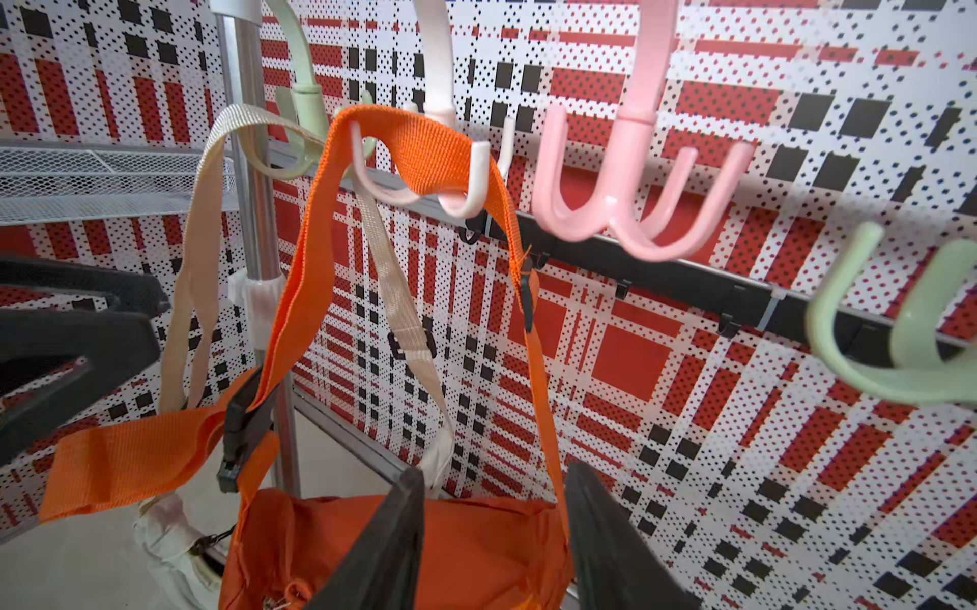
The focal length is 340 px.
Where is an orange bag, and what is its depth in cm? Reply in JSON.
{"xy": [496, 549], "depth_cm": 27.9}
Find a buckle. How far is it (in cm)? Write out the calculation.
Position in the image: (246, 424)
Opposite edges: (235, 492), (258, 368)
Size in pixels = sqrt((258 - 235)^2 + (492 - 368)^2) = 126 px
Physical size: about 6.5 cm
Distance = focal length * physical size / size in pixels = 340 * 6.5 / 126 = 17.5 cm
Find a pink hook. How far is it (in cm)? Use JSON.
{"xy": [608, 210], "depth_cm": 11.0}
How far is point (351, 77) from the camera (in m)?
0.450
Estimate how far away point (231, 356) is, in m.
0.662
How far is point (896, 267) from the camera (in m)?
0.252
